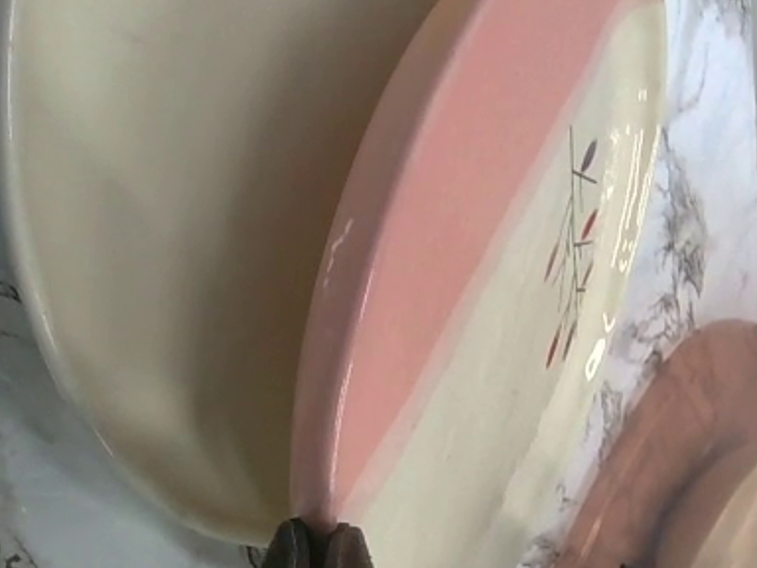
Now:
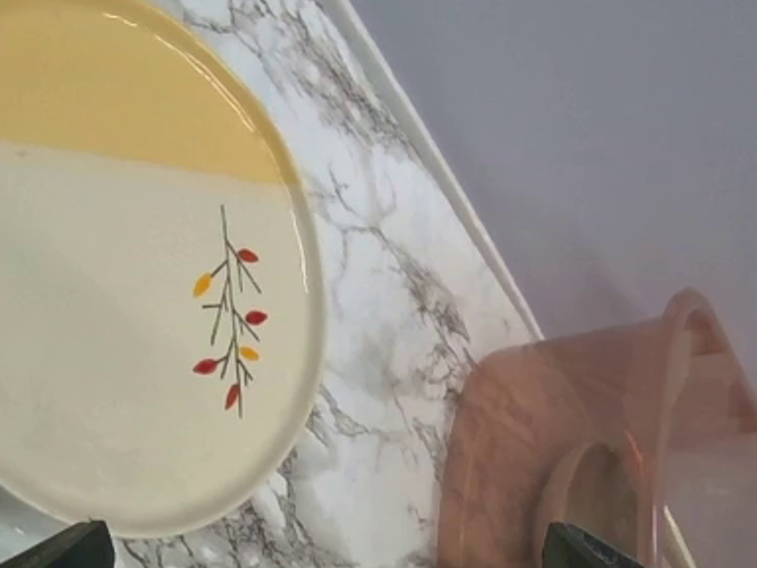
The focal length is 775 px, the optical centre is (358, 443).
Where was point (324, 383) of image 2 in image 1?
hidden
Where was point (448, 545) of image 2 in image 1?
[581, 529]
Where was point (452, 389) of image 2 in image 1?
[658, 352]
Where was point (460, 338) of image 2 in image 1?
[692, 289]
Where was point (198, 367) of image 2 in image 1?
hidden
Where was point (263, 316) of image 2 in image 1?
hidden
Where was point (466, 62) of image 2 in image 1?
out of view
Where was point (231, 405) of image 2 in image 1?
hidden
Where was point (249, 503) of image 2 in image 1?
hidden
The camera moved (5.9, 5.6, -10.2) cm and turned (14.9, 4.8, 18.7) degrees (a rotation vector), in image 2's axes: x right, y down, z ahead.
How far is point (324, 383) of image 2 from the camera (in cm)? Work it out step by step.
In image 1: hidden, so can't triangulate
Depth ≈ 44.4 cm
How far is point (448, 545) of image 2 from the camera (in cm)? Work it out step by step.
In image 1: (581, 529)
Lens distortion: small
Without the rotation = (581, 529) rotated by (-14.9, -4.8, -18.7) degrees = (572, 666)
Shift in x = 572 − 448 = 124 px
Pixels from centre = 572 − 358 = 214 px
Depth = (focal length × move right − pixels from centre × move ahead) ÷ shift = (775 × 5.9 − 214 × (-10.2)) ÷ 124 = (4572.5 − (-2182.8)) ÷ 124 = 6755.3 ÷ 124 = 54.5 cm
